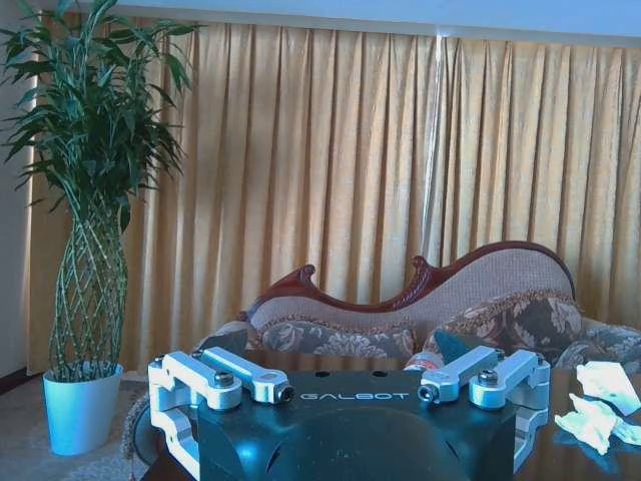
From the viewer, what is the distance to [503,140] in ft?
8.440

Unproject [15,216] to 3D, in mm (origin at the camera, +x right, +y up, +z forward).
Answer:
(-1882, 181, 2398)

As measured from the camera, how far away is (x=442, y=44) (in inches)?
99.59

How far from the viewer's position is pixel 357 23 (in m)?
2.414

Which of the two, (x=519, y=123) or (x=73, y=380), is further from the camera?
(x=519, y=123)

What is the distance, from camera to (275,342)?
1709mm

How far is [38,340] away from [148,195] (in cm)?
119.0

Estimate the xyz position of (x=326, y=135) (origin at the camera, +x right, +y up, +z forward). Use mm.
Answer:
(22, 710, 2535)

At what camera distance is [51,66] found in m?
1.704

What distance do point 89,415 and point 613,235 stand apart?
3206mm

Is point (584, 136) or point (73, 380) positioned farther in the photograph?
point (584, 136)

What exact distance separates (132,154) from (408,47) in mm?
1810

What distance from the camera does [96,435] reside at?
1827mm

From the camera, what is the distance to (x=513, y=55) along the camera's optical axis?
8.414 feet

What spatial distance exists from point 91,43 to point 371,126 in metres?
1.566

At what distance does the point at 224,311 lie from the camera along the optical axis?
8.528ft

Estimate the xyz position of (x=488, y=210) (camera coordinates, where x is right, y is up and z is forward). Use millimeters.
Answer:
(1090, 233, 2594)

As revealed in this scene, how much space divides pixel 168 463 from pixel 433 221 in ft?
7.631

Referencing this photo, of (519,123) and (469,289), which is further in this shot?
(519,123)

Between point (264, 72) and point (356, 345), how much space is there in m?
1.811

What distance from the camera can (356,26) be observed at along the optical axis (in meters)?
2.452
